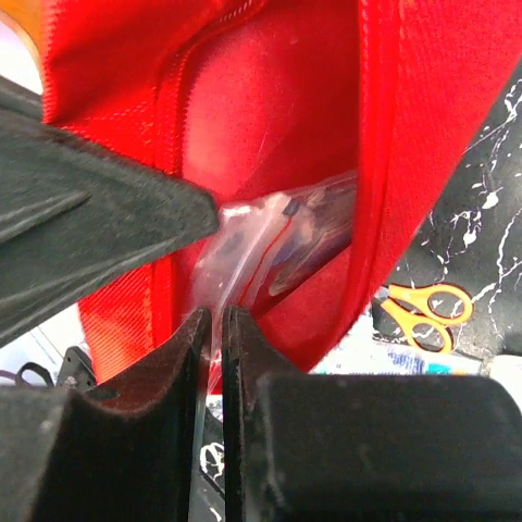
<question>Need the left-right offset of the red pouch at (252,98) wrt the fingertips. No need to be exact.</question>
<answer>Right by 1 centimetre.</answer>
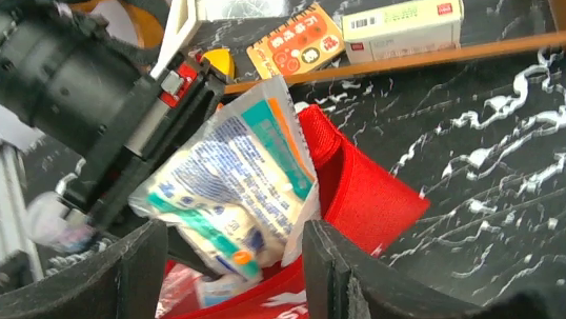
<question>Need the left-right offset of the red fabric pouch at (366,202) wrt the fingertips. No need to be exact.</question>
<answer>Right by 7 centimetres.</answer>
